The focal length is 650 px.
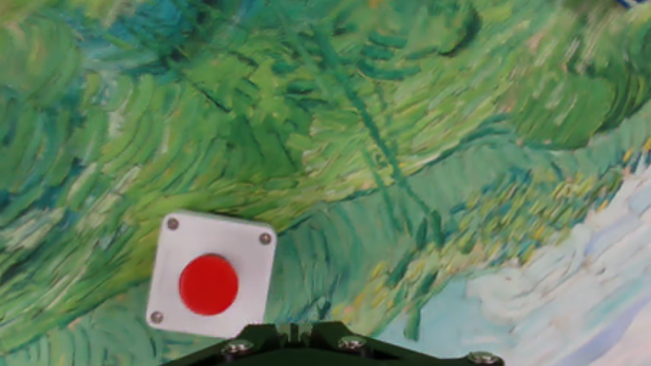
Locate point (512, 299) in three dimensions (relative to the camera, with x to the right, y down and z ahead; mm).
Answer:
(139, 86, 492)

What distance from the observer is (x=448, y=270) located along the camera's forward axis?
486 millimetres

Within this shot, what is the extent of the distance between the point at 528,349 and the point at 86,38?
39.5 cm

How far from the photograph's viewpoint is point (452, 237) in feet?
1.593

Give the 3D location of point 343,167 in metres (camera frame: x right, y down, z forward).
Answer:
(0.013, -0.012, 0.476)

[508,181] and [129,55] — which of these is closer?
[129,55]

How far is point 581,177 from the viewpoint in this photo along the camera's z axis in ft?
1.621

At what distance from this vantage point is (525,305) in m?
0.493

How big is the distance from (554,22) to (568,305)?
21.1cm

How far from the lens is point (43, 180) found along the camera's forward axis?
455 mm

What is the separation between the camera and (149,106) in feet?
1.508

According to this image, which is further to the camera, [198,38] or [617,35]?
[617,35]

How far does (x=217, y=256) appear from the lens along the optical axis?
0.386 metres

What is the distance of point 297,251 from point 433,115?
0.142 metres

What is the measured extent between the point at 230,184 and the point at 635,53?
0.318 metres

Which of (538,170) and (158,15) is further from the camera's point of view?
(538,170)

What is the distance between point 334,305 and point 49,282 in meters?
0.206

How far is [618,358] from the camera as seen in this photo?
50.2 centimetres

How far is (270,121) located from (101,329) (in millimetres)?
193

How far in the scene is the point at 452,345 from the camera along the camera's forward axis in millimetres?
488

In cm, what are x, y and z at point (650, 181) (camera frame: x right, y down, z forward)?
(24.4, -0.1, 49.9)
